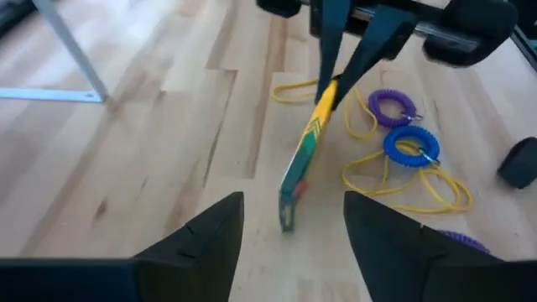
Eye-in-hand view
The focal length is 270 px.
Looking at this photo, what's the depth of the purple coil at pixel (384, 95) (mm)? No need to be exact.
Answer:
approximately 295 mm
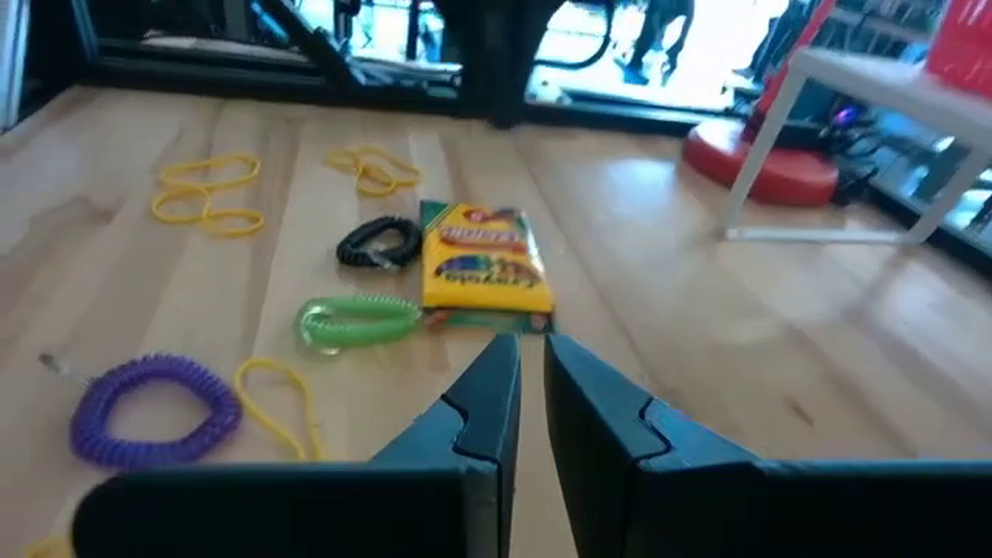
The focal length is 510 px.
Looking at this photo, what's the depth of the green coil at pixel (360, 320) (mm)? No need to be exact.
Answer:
approximately 247 mm
